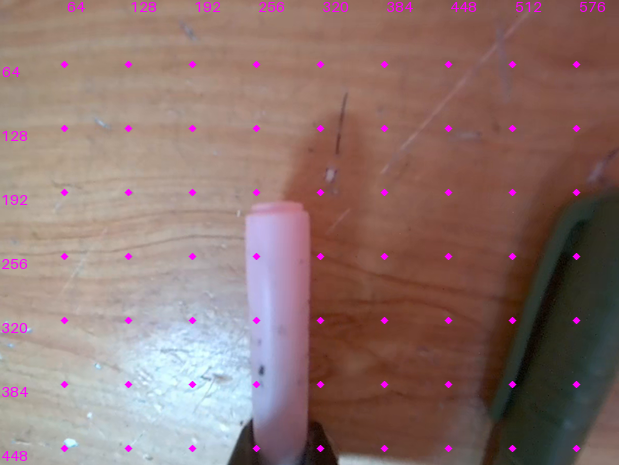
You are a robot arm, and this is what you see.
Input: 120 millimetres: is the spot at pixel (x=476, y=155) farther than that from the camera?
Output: No
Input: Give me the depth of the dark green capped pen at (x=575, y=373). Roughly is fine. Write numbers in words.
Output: Seventy-one millimetres
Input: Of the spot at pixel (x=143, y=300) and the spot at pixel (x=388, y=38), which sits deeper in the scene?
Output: The spot at pixel (x=143, y=300)
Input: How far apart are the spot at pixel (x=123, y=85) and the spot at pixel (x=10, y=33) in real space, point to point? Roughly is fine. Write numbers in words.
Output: Thirty-two millimetres
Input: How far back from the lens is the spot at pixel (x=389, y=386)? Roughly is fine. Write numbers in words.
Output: Eighty-eight millimetres
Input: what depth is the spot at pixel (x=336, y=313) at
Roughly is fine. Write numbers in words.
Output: Eighty-five millimetres
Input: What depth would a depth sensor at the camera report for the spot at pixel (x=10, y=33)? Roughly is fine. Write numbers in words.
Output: Eighty millimetres
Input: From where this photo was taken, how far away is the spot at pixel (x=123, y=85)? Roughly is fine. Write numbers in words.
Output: Eighty millimetres
